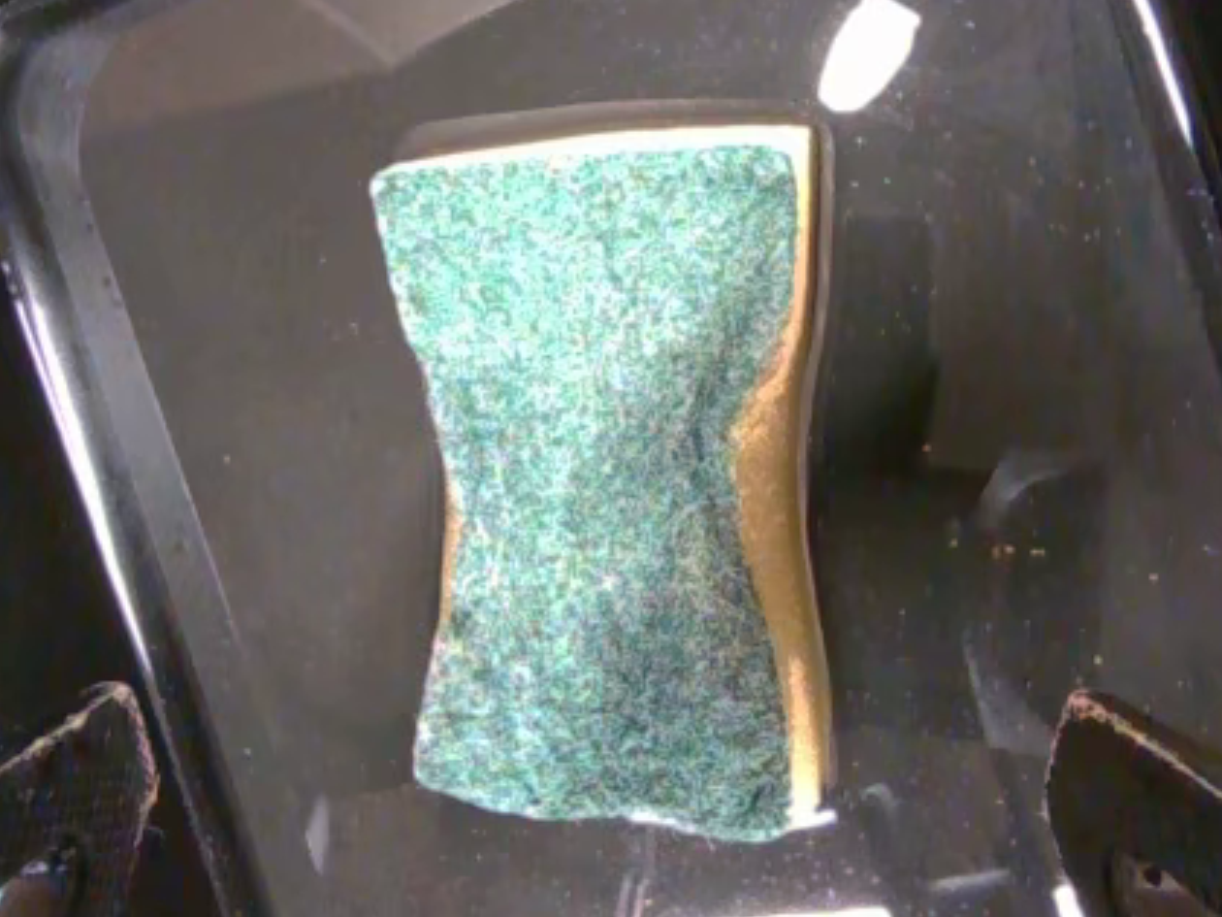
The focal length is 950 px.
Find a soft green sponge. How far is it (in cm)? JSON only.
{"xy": [603, 473], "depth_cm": 12.0}
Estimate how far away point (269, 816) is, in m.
0.164
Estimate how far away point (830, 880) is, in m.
0.143
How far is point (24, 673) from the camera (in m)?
0.146
